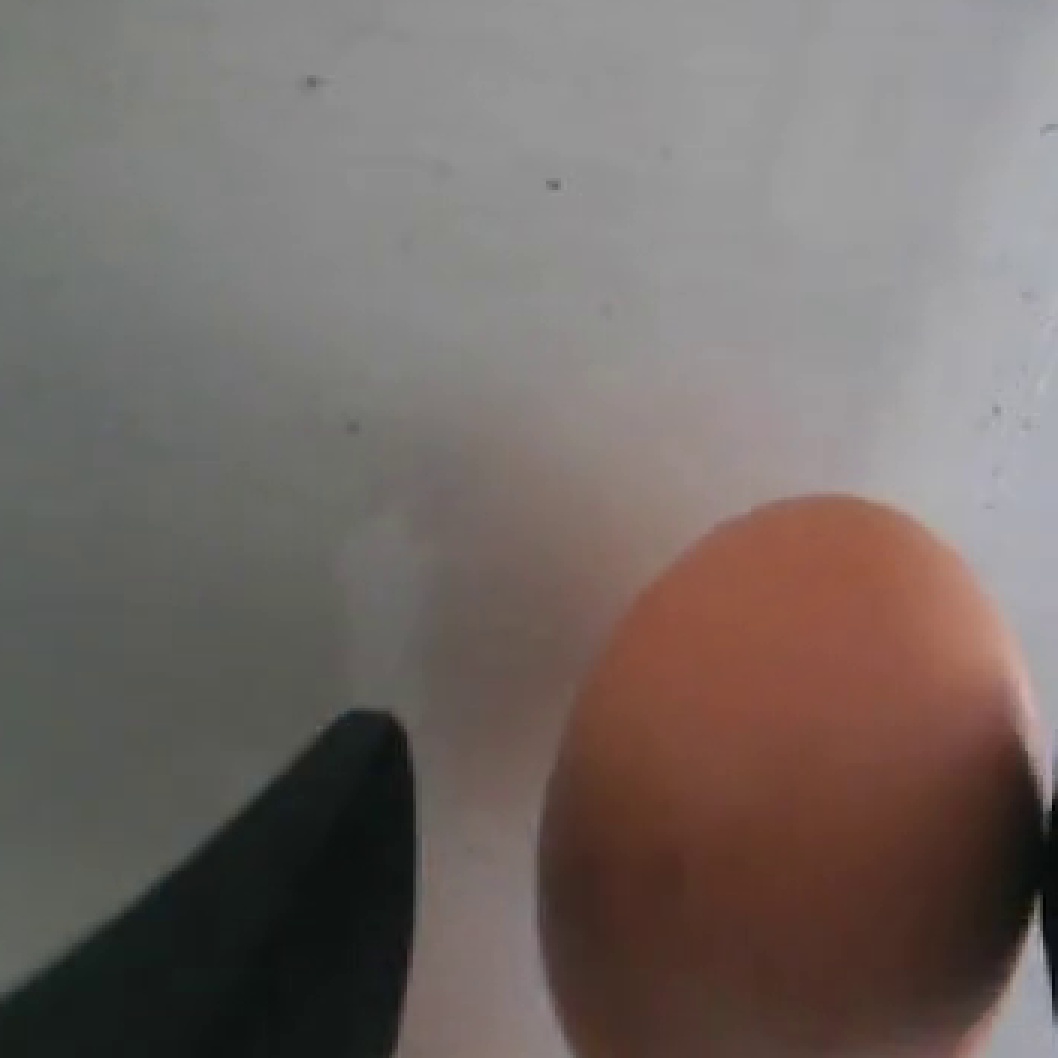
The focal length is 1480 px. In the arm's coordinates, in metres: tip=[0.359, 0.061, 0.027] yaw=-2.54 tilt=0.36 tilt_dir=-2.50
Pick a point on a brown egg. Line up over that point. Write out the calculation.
Brown egg: pixel (788, 863)
Spot straight below the gripper: (738, 816)
Error right in the image ≈ -0.001 m
Error up in the image ≈ 0.006 m (as if seen from straight overhead; perspective puts the point's pixel below the landing spot)
Image right, in the arm's axes = (cos(yaw), sin(yaw)) = (cos(-2.54), sin(-2.54)) = (-0.824, -0.566)
Image up, in the arm's axes = (-sin(yaw), cos(yaw)) = (0.566, -0.824)
Move = error right * image right + error up * image up = -0.001 * (-0.824, -0.566) + 0.006 * (0.566, -0.824) = (0.004, -0.004) m
Target = tip + move = (0.359, 0.061) + (0.004, -0.004) = (0.363, 0.057) m
Length of the move = sqrt(0.004^2 + (-0.004)^2) = 0.006 m
Lined up already (within 0.02 m)? 0.006 < 0.02, so yes
